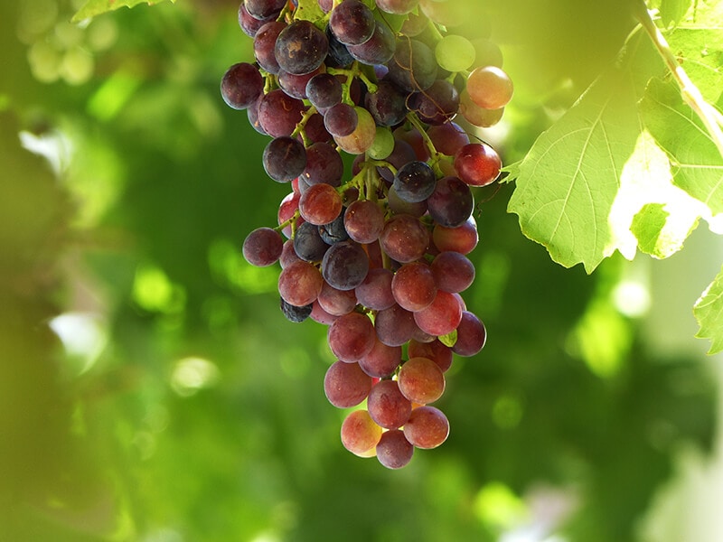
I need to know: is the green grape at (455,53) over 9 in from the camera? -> Yes.
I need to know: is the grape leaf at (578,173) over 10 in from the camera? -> Yes.
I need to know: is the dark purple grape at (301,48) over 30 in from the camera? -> No.
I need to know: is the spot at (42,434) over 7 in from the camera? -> Yes.
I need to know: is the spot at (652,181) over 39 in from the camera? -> No.
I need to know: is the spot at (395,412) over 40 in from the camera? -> No.
